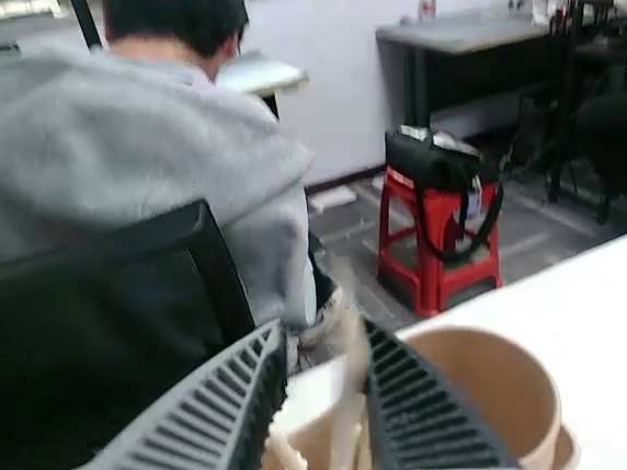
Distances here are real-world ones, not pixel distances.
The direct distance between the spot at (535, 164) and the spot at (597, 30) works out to 0.60 m.
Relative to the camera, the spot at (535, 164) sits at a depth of 2.27 m.
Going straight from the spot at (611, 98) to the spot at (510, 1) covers 0.99 m.
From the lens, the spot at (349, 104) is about 2.41 m away.
